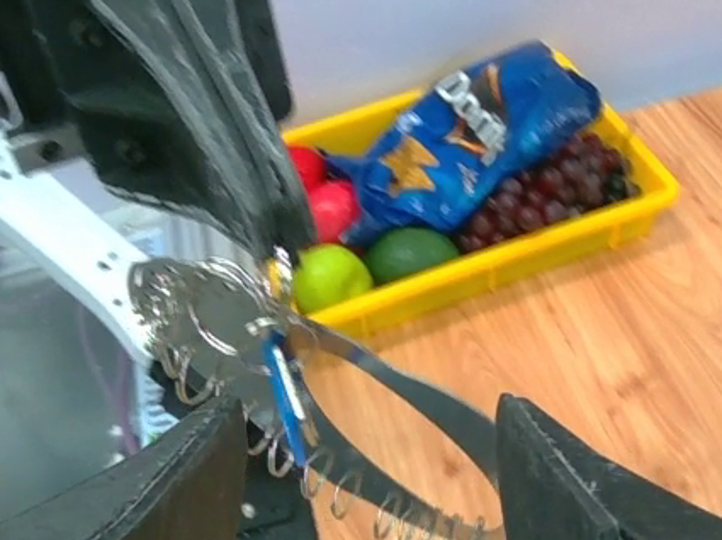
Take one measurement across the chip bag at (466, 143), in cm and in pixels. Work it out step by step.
True size ≈ 22.7 cm
Opposite edges: (361, 216), (570, 71)
Apparent size = √((570 − 361)² + (216 − 71)²) = 254 px
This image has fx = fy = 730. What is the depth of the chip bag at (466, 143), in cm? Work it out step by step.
Distance = focal length × true size / apparent size = 730 × 22.7 / 254 = 65.2 cm
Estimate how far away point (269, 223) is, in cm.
14.2
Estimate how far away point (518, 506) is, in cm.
12.2
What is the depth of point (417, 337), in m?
0.663
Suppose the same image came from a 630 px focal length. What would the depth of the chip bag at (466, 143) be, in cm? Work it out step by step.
Distance = focal length × true size / apparent size = 630 × 22.7 / 254 = 56.3 cm
